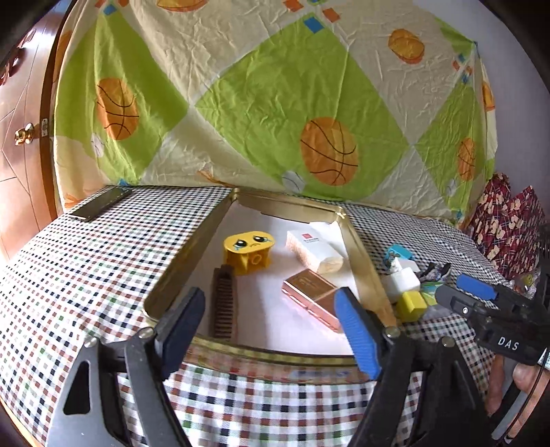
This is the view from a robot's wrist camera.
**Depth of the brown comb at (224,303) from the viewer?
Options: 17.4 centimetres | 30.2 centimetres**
17.4 centimetres

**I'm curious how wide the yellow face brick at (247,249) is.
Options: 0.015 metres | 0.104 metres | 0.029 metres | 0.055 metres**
0.055 metres

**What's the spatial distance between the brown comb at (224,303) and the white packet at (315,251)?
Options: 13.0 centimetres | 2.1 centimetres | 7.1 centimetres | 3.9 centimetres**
13.0 centimetres

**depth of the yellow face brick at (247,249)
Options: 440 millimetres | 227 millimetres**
227 millimetres

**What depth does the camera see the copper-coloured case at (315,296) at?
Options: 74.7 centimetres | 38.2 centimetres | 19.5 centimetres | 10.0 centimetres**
19.5 centimetres

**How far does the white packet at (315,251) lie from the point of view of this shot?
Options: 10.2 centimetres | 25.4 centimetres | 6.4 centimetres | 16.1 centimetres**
25.4 centimetres

